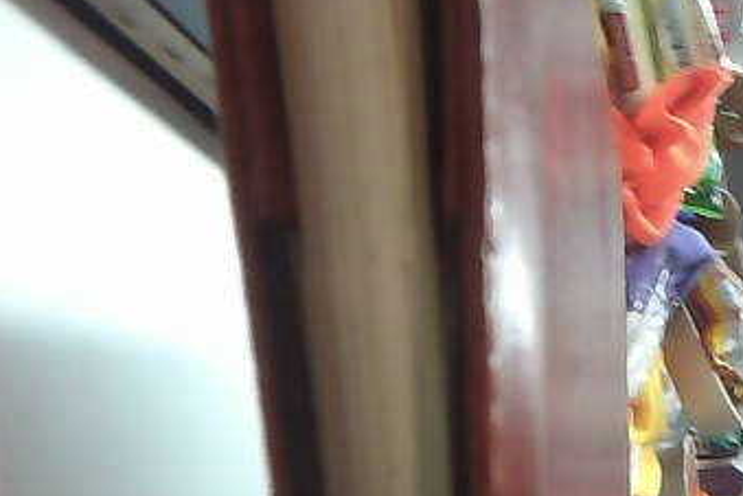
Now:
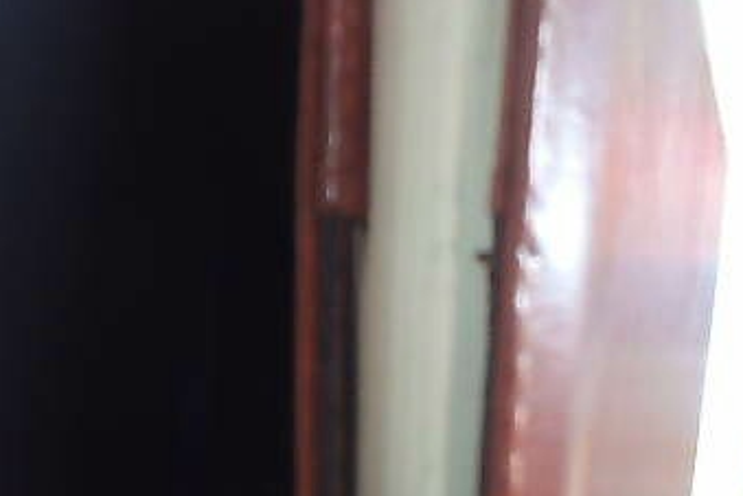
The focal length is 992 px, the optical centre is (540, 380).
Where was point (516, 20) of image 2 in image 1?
moved
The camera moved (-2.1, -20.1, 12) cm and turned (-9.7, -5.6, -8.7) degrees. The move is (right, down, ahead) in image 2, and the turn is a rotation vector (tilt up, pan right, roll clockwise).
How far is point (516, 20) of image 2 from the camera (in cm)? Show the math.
In image 1: it moved, so can't triangulate
Depth by eye ≈ 8.0 cm
